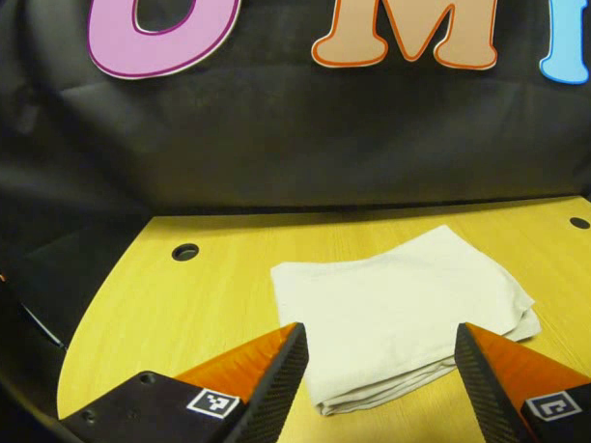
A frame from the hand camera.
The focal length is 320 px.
For this image, determine the depth of point column 502, row 376. [cm] 8.0
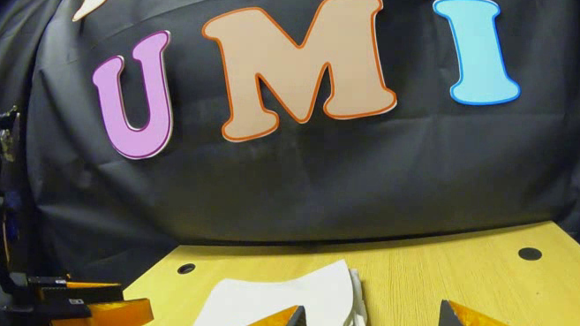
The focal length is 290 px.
For this image, determine the depth of the folded trousers at column 322, row 308. [cm] 37.3
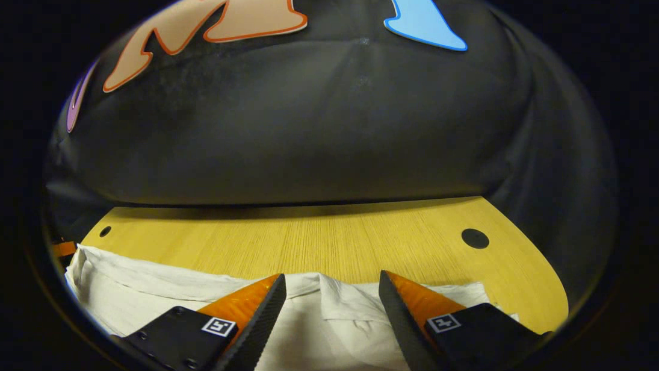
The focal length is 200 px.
For this image, determine the depth of point column 287, row 138. [cm] 22.6
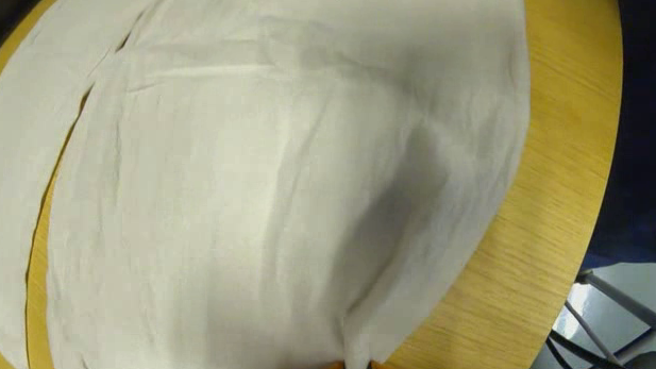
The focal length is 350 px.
For this image, determine the depth of the wooden table at column 562, row 160. [cm] 11.6
